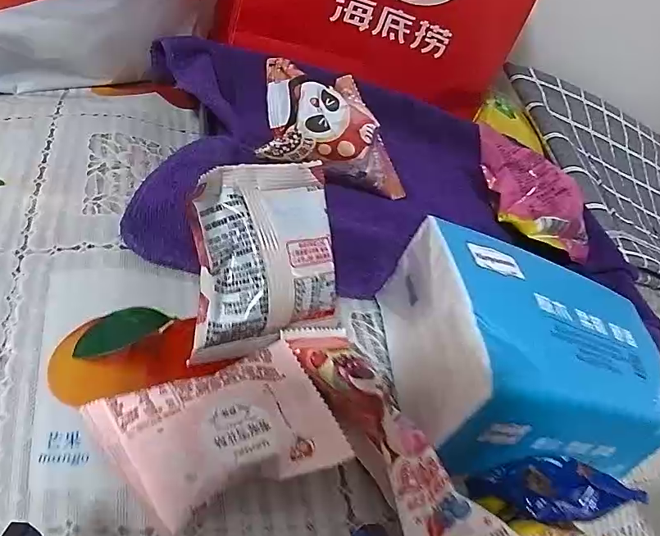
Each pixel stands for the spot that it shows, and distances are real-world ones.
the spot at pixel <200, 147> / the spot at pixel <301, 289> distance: 8.5 centimetres.
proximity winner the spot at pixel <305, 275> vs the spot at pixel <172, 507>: The spot at pixel <172, 507>.
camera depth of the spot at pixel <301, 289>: 18.7 centimetres.
